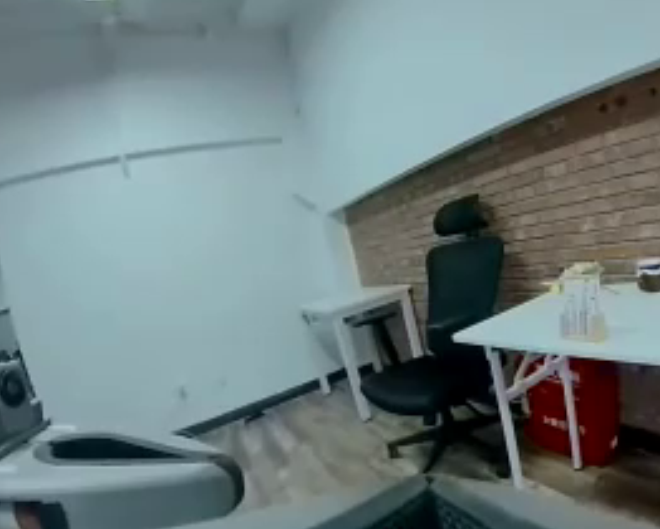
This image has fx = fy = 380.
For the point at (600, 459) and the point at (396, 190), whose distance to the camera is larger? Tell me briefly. The point at (396, 190).
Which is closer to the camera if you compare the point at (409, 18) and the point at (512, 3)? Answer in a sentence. The point at (512, 3) is nearer.
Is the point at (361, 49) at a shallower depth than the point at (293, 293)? yep
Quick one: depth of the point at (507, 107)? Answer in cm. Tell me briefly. 134 centimeters from the camera.
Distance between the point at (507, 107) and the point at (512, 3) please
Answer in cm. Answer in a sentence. My estimate is 41 centimeters.
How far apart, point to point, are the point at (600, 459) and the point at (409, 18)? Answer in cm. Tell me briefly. About 227 centimeters apart.
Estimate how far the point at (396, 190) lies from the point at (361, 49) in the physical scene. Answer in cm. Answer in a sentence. It comes to 92 centimeters.
